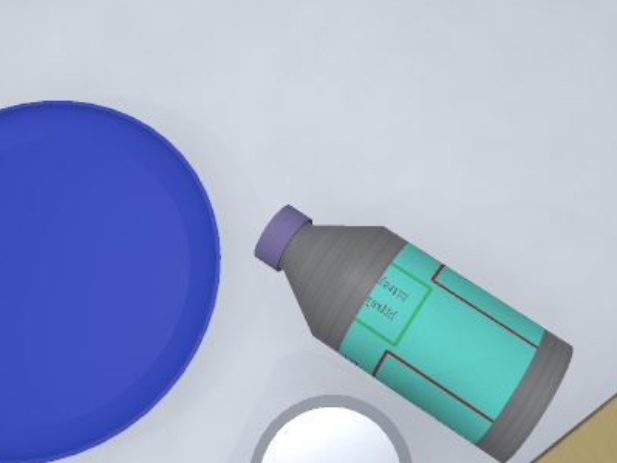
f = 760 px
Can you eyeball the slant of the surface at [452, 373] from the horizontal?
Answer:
Around 25°
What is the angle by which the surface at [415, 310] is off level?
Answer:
Around 1°
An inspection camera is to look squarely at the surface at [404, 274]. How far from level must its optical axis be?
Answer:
Around 67°
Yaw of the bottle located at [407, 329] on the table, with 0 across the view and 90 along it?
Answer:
Around 35°
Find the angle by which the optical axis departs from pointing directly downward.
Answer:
Around 15°
